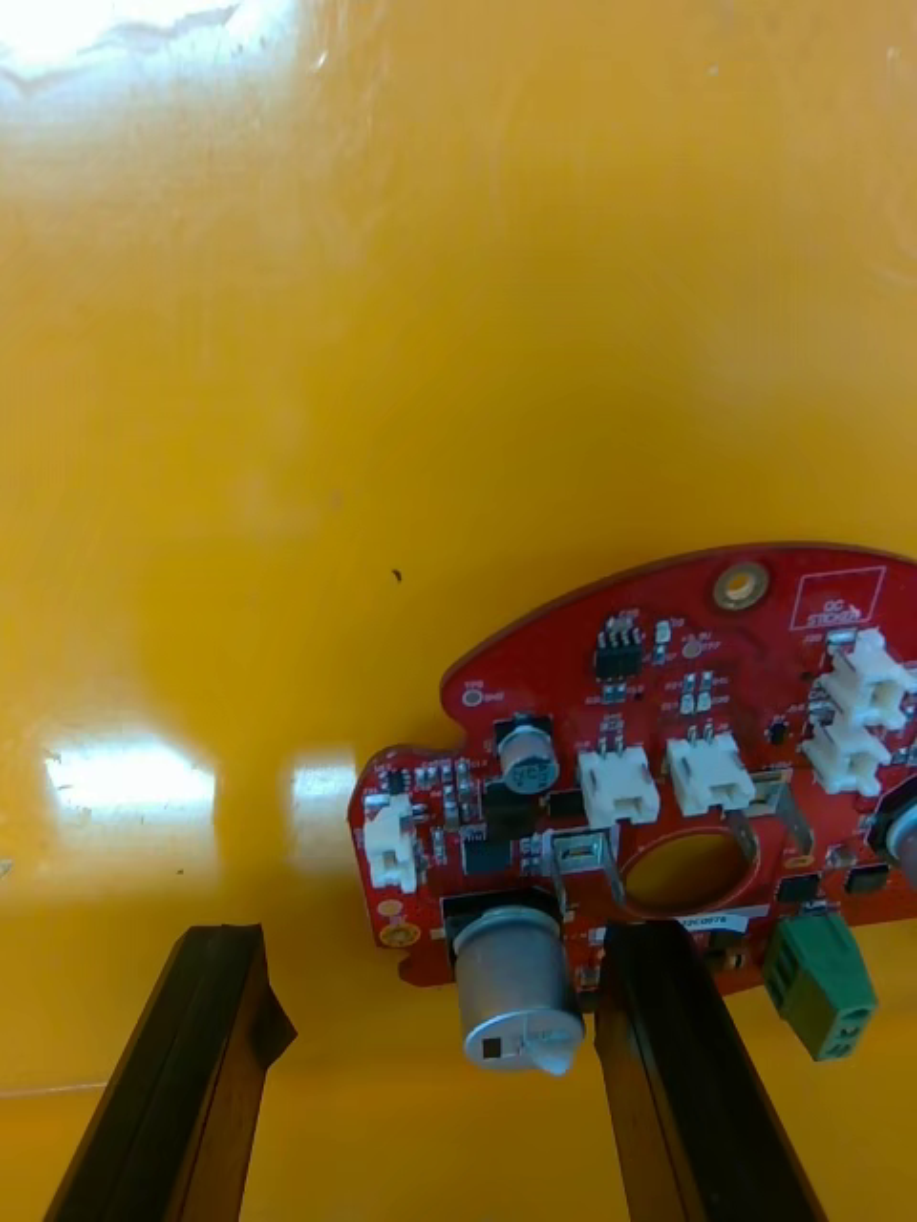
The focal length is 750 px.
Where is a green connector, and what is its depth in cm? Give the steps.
Location: (820, 978)
Opposite edges: (792, 918), (847, 1055)
Size in pixels = sqrt((847 - 792)^2 + (1055 - 918)^2) = 148 px
True size: about 2.1 cm
Depth = focal length * true size / size in pixels = 750 * 2.1 / 148 = 10.6 cm
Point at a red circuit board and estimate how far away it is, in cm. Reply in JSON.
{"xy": [753, 673], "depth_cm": 8.6}
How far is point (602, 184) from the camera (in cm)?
7.6
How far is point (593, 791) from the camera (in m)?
0.088
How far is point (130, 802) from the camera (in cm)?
10.1
